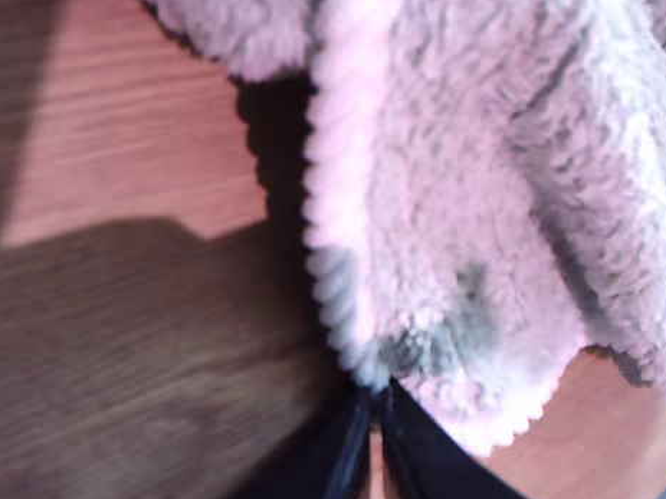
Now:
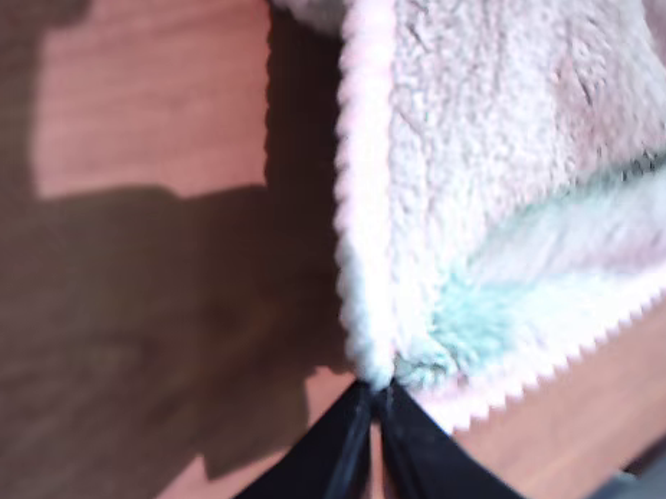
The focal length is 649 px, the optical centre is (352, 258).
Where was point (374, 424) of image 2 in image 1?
on the gripper
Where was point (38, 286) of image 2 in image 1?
out of view
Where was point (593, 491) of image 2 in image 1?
out of view
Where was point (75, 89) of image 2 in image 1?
out of view
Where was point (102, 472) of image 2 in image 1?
out of view
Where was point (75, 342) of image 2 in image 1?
out of view
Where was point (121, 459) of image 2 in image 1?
out of view
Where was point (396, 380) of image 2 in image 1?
on the gripper
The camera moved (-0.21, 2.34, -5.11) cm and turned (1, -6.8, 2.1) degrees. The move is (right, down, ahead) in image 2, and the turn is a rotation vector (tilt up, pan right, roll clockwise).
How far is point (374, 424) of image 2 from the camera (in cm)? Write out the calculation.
In image 1: it moves with the camera, so can't triangulate
Estimated depth ≈ 11.7 cm
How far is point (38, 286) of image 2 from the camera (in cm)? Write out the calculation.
In image 1: out of view, so can't triangulate
Estimated depth ≈ 13.0 cm
